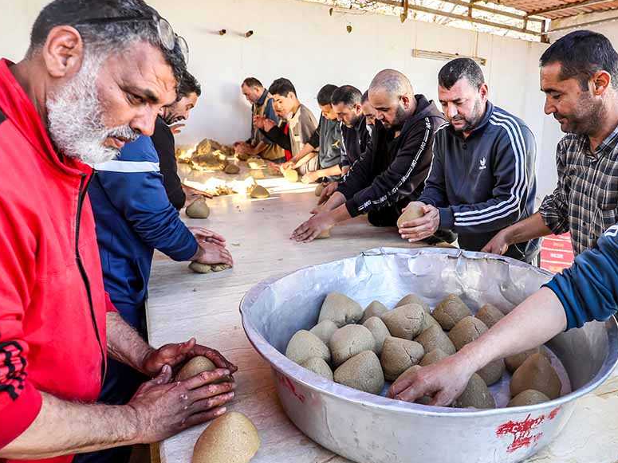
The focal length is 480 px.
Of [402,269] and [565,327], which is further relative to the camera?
[402,269]

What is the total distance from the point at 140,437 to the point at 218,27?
6.24 metres

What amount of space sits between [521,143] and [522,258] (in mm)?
613

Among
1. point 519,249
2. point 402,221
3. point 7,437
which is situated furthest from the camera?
point 519,249

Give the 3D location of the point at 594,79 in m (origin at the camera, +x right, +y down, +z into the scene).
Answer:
(0.85, -0.45, 1.48)

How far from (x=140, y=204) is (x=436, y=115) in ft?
5.33

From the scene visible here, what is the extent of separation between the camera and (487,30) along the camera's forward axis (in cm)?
847

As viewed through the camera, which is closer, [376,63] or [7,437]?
[7,437]

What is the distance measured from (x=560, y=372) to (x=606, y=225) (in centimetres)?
64

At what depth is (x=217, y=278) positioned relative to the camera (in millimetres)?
1764

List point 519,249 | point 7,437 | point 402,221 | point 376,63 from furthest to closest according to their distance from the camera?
point 376,63 > point 519,249 > point 402,221 > point 7,437

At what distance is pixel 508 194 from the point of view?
6.64 ft

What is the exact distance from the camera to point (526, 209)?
7.37 feet

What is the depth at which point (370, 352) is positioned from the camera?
1005 millimetres

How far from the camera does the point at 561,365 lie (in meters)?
1.16

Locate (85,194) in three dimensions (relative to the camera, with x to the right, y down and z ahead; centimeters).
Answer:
(-46, -8, 99)

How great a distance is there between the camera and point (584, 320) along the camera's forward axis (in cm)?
93

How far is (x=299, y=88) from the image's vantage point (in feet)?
23.0

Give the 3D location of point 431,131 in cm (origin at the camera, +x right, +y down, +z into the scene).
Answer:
(61, -50, 244)

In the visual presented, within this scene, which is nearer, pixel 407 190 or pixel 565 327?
pixel 565 327

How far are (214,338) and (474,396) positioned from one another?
0.67m

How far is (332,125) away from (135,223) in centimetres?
260

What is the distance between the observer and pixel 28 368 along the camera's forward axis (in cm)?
84
